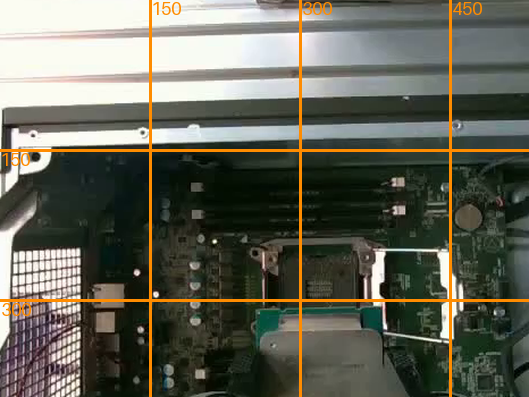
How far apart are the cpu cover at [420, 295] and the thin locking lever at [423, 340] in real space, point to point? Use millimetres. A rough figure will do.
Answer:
33
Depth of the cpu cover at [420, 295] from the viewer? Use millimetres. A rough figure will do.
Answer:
330
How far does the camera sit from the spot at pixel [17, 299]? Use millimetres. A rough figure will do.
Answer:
247
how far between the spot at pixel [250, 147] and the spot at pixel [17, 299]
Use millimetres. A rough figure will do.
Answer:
154
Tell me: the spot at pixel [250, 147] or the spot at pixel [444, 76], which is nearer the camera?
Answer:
spot at pixel [250, 147]
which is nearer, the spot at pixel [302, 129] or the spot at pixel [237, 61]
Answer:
spot at pixel [302, 129]
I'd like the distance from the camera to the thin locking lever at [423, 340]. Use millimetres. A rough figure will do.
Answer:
327
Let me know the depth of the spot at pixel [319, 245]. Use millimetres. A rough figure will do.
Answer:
338
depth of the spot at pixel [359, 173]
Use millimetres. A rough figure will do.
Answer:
339
